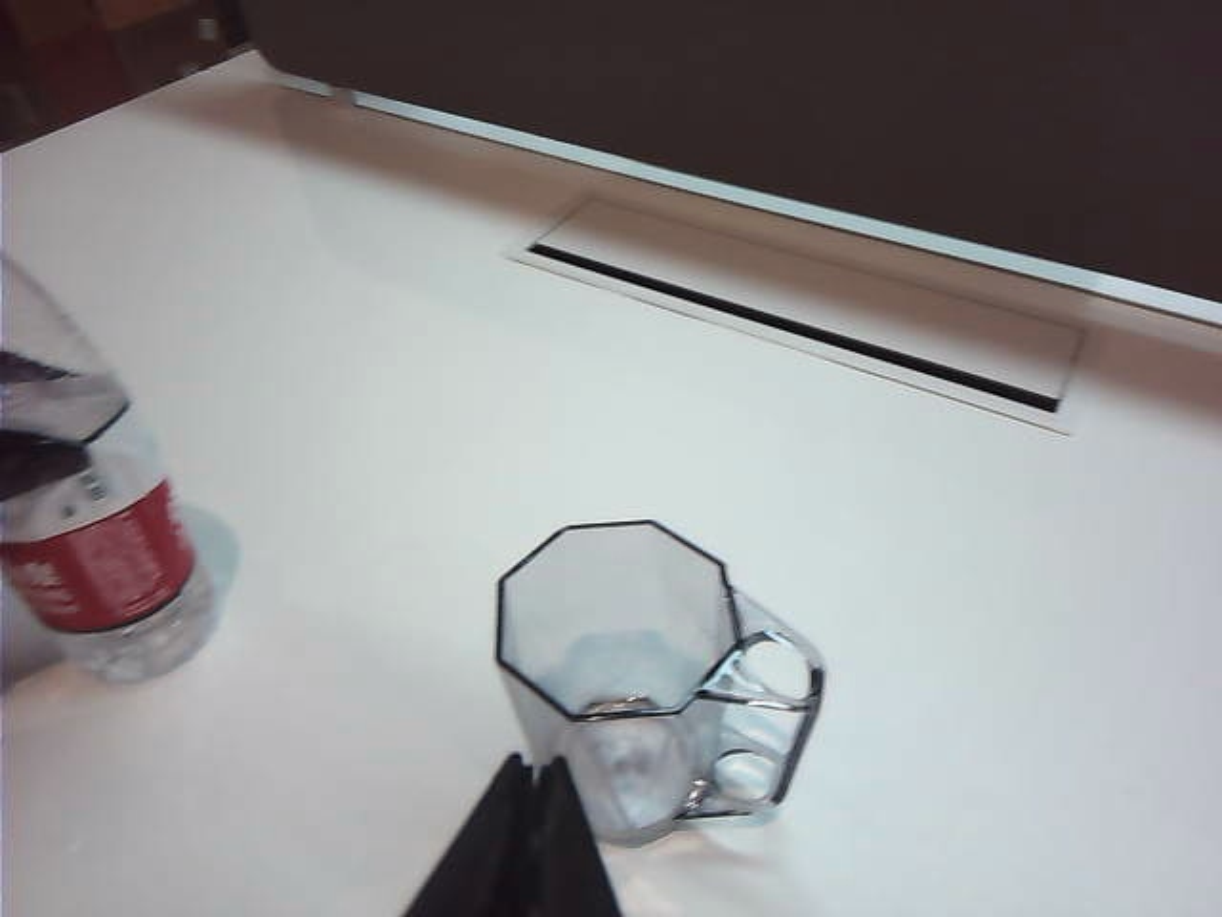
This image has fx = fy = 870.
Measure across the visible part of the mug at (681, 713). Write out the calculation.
True size: about 12.9 cm
Edge pixels: (541, 546), (762, 809)
Size in the image = sqrt((762 - 541)^2 + (809 - 546)^2) = 344 px
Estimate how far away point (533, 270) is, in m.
0.626
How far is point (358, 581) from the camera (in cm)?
42.0
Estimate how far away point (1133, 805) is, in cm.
33.3
